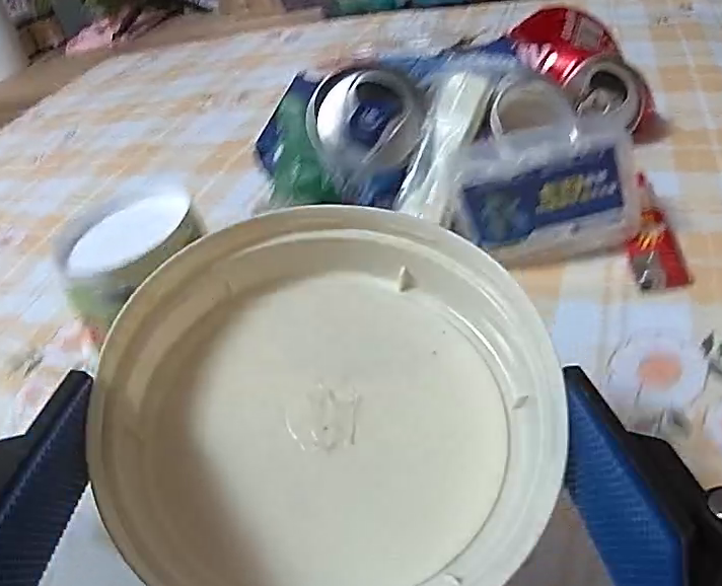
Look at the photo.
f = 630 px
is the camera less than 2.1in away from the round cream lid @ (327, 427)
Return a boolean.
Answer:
False
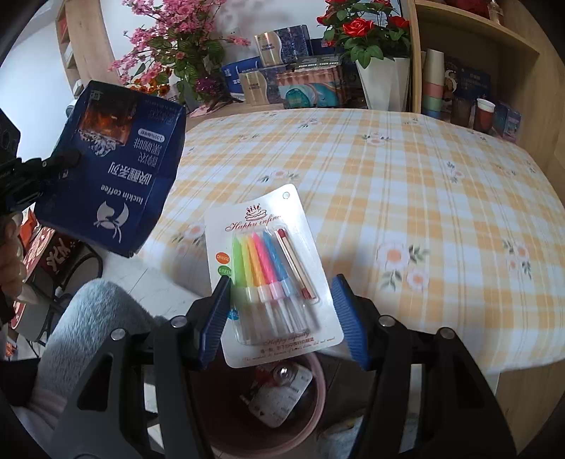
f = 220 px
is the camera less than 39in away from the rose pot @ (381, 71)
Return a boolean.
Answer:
True
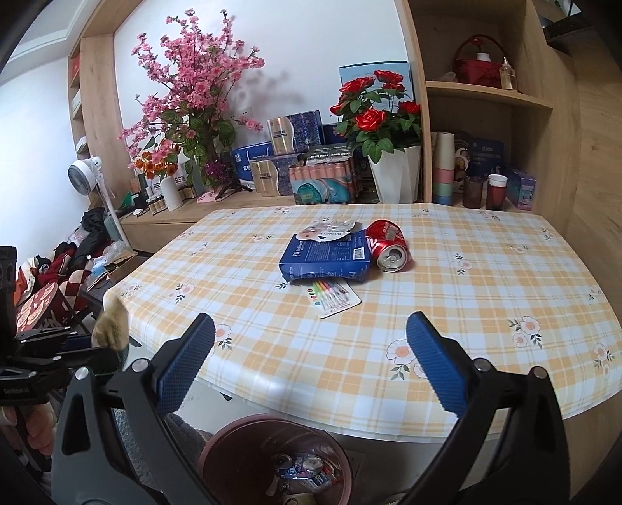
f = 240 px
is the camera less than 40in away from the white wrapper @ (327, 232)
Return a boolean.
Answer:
True
